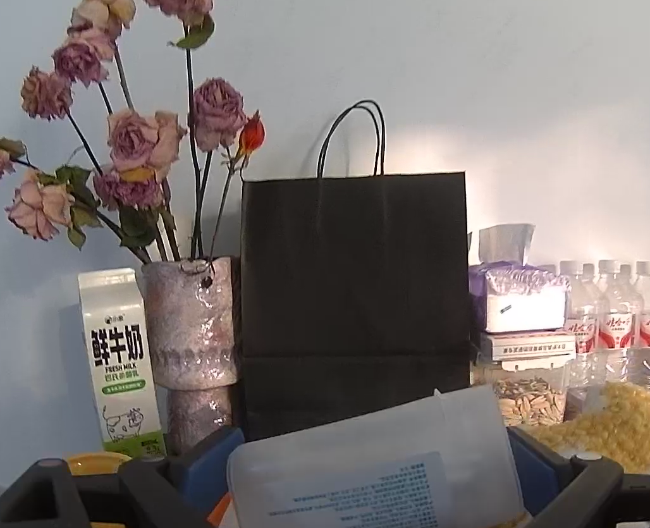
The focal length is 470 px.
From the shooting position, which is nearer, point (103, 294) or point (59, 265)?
point (103, 294)

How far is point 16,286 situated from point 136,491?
2.494 ft

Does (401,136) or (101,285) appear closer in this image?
(101,285)

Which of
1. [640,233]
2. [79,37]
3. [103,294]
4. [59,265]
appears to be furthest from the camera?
[59,265]

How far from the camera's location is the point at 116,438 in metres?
0.466

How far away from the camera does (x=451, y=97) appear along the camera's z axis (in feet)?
1.987

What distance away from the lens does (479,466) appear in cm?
11.5

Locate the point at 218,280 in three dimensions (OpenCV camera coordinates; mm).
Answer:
(-121, 17, 526)

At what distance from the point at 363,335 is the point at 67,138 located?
0.554 m

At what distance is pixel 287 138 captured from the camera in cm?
62.5

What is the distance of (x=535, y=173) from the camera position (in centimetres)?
59.8

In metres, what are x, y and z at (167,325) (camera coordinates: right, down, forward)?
(-0.179, 0.066, 0.511)

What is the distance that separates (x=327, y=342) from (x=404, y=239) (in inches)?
5.50

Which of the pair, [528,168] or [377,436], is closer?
[377,436]

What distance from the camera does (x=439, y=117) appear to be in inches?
23.93

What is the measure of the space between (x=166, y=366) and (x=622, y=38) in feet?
2.648

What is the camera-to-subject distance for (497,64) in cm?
59.9

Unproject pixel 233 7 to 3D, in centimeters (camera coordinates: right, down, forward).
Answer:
(-14.4, -38.8, 62.8)

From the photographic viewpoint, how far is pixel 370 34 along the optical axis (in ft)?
2.011

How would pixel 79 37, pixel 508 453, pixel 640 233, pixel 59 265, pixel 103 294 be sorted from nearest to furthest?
pixel 508 453 → pixel 79 37 → pixel 103 294 → pixel 640 233 → pixel 59 265

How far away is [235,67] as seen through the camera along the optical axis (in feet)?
2.065

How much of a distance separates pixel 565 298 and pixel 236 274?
37.6cm

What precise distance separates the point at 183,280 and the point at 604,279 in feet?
1.790
